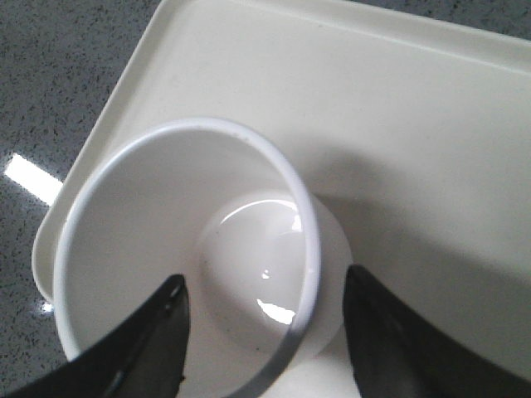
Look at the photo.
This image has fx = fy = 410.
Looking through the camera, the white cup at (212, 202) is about 0.214m away.
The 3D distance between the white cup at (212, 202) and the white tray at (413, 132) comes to 0.106m.
